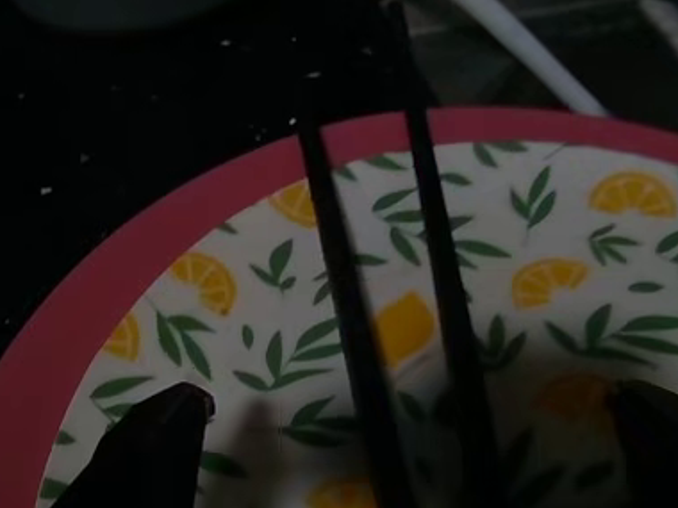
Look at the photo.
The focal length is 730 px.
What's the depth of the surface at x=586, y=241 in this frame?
178 millimeters
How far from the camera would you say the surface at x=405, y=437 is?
142 millimeters
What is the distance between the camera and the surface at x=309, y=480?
135 millimeters
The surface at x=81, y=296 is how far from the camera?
163 millimeters
